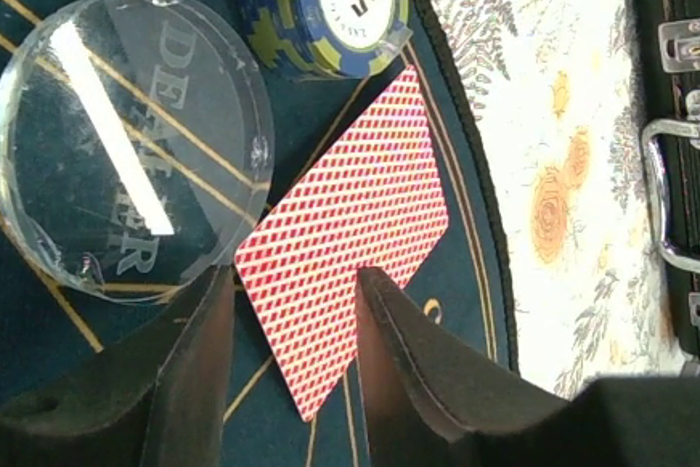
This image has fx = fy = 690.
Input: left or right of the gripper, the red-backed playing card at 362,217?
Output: Right
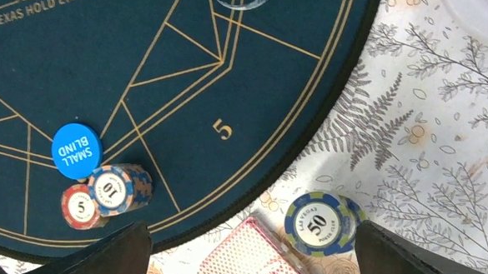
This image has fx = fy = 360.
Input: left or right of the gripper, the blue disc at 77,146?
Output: Left
